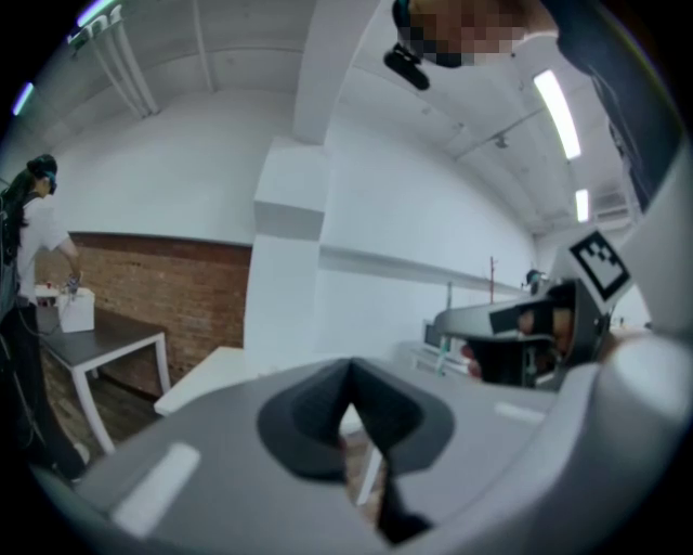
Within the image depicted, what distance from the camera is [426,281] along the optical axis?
59.01 inches

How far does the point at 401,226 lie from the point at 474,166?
1985 mm

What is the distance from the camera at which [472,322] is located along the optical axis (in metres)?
0.115

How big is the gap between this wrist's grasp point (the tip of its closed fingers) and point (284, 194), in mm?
938

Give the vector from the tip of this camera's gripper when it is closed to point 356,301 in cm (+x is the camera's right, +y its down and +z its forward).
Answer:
(6.5, 15.0, 114.1)

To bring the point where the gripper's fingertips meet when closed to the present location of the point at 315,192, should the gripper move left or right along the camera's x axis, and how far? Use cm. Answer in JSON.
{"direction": "left", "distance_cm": 19.2}

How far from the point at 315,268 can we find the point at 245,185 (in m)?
0.766

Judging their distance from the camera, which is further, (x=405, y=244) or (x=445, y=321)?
(x=405, y=244)

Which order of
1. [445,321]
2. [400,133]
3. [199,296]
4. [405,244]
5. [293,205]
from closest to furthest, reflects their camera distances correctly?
1. [445,321]
2. [293,205]
3. [199,296]
4. [405,244]
5. [400,133]

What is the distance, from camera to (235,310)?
97.7 cm

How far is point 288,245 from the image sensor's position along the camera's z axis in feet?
3.121

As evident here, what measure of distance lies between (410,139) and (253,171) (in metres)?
1.742

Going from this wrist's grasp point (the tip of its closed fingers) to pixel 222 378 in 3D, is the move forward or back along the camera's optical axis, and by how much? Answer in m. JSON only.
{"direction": "forward", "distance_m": 0.394}

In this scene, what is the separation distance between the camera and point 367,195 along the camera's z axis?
120.9 centimetres

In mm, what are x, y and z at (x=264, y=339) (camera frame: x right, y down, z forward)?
(-485, 377, 861)

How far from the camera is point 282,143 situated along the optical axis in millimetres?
828

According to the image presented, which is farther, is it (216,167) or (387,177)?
(387,177)

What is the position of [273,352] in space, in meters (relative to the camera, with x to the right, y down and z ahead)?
(-0.436, 0.455, 0.860)

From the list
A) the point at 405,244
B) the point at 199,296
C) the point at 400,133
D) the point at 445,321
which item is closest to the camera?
the point at 445,321

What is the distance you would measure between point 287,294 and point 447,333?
91.3cm

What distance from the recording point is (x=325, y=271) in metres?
1.194

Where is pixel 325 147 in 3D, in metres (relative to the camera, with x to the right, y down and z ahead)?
(-0.147, -0.856, 0.922)

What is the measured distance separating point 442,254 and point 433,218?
1.177ft

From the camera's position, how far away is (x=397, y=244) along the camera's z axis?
4.081 feet

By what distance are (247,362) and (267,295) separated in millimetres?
384

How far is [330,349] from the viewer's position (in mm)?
1155
